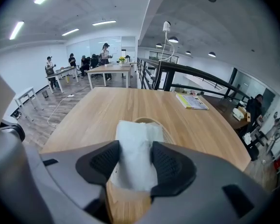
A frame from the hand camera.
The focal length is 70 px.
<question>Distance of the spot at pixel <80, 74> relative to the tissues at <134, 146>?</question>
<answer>572.5 cm</answer>
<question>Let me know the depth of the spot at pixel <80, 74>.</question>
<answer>355.4 cm</answer>
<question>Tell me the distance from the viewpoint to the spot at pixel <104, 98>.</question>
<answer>49.0 cm</answer>
